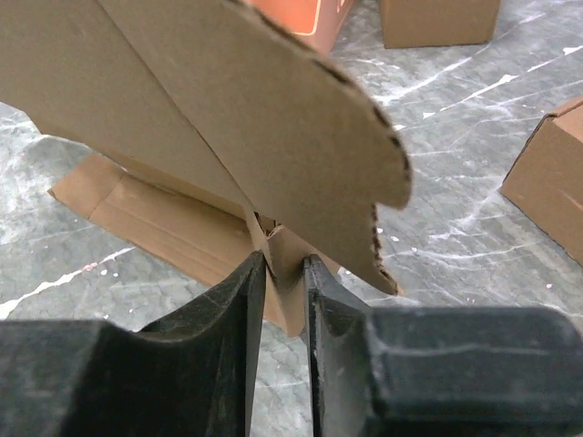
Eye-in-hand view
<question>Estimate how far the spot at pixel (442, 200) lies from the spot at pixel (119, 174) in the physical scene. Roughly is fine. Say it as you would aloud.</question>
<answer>Twenty-three centimetres</answer>
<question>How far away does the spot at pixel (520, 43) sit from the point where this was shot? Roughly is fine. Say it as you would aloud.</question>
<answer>Thirty-three centimetres</answer>
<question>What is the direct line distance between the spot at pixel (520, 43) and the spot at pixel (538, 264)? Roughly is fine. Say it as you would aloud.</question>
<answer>Twenty-three centimetres</answer>
